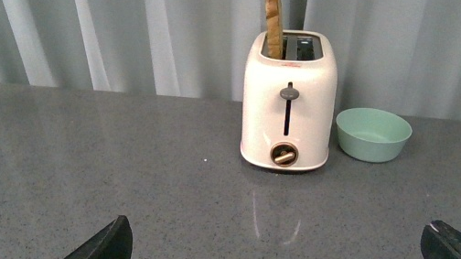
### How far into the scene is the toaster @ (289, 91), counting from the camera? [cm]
Approx. 45.4 cm.

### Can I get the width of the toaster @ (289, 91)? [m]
Approx. 0.122 m.

